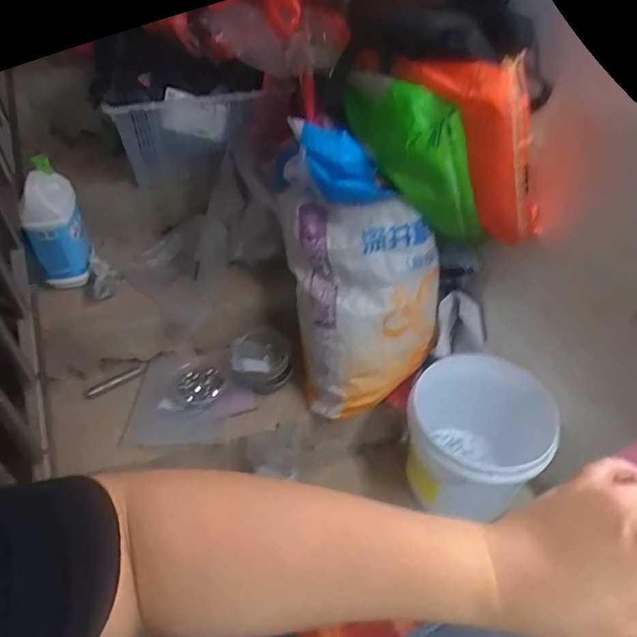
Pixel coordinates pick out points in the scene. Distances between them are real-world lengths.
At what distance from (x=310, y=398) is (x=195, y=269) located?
409mm

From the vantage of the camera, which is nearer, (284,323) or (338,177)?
(338,177)

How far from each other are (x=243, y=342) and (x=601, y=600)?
888mm

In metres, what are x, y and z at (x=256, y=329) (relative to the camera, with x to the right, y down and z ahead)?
(-0.142, 0.026, 1.105)

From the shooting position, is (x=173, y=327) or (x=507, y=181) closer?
(x=507, y=181)

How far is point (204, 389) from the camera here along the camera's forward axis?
1.053 m

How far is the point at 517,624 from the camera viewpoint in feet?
0.766

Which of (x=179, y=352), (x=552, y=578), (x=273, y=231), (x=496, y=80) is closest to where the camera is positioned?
(x=552, y=578)

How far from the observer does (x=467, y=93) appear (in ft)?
2.185

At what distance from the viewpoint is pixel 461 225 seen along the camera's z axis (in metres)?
0.894

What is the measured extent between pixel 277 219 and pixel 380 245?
26.8 centimetres

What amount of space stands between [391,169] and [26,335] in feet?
2.675

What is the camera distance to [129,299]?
1.086 m

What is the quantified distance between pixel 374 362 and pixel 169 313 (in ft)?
1.616

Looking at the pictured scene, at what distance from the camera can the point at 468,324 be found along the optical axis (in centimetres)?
112.4

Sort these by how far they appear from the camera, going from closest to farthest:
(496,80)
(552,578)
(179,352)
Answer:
(552,578)
(496,80)
(179,352)

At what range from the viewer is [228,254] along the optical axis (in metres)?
1.111

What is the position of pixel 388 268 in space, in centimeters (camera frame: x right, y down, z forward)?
(13.1, -9.4, 89.6)

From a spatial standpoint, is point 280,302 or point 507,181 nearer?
point 507,181

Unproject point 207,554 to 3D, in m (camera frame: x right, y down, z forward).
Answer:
(-0.057, 0.122, 0.247)

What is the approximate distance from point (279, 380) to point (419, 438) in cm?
32.6

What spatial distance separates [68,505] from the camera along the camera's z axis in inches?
10.44

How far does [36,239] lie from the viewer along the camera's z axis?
3.430 ft
